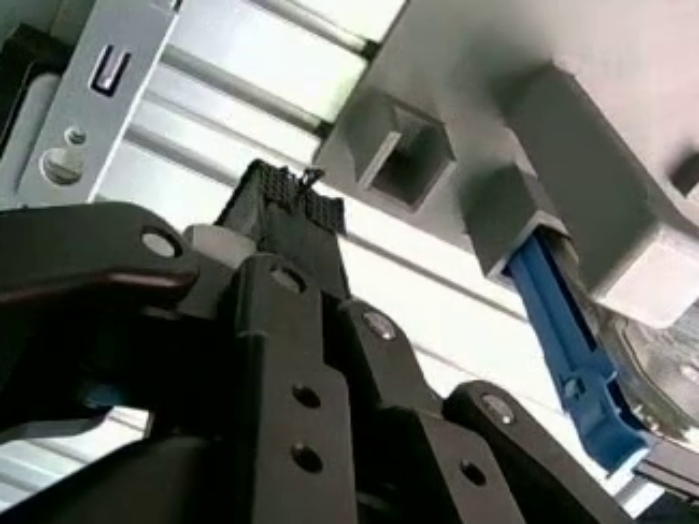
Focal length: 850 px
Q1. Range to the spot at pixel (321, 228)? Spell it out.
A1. Fifteen centimetres

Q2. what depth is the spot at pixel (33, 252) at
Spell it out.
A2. Nine centimetres

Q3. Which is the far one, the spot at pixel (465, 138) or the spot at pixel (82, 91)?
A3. The spot at pixel (465, 138)

